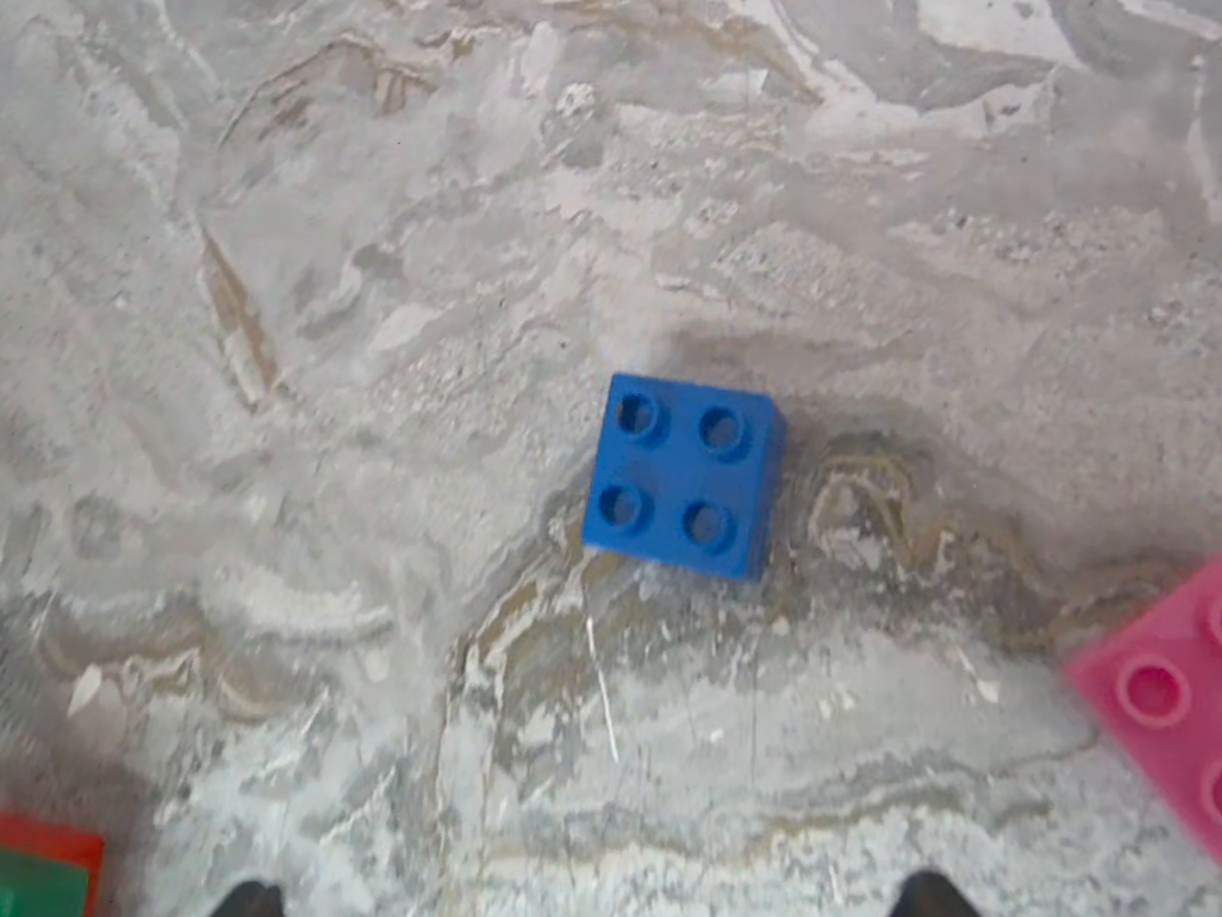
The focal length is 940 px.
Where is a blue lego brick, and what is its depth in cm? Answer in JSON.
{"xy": [692, 441], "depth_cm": 17.8}
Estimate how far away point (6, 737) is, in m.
0.25
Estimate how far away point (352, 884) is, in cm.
20.5
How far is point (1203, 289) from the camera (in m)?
0.17
